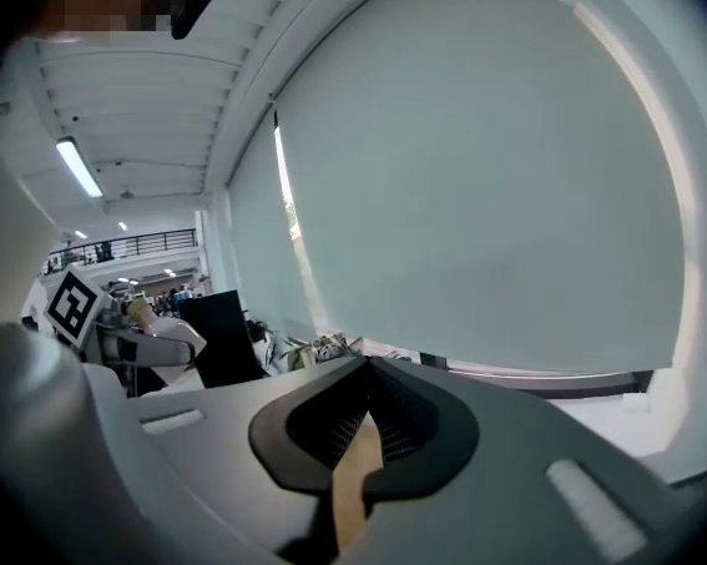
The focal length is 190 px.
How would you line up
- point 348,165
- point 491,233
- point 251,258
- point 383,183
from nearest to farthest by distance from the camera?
point 491,233
point 383,183
point 348,165
point 251,258

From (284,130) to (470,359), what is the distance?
1.730 m

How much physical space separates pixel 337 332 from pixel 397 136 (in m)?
1.080

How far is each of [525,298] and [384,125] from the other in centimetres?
79.7

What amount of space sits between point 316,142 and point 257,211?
1.038 meters

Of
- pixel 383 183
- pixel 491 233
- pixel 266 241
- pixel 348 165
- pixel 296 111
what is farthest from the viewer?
pixel 266 241

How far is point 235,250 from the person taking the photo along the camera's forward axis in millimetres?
2447

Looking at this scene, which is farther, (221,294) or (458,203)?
(221,294)

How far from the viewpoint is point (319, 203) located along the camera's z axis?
0.972 metres

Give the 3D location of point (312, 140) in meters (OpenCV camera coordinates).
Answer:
(-0.251, -0.805, 0.898)

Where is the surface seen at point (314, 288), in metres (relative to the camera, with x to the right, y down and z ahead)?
(-0.249, 0.041, 1.204)

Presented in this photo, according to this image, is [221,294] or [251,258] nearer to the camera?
[221,294]

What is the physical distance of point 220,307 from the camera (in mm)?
1110

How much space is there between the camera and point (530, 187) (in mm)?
339

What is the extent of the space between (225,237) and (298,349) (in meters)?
2.160

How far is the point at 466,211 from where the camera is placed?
49.1cm

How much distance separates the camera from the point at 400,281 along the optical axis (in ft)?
2.422

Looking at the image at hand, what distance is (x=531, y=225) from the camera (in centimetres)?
36.5

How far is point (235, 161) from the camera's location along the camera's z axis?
1.882m

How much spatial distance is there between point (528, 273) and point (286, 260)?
142.2 centimetres

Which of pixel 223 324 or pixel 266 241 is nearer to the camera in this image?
pixel 223 324

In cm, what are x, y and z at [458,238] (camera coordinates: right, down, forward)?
(33.3, -13.6, 53.4)

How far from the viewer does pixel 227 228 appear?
240.2 cm
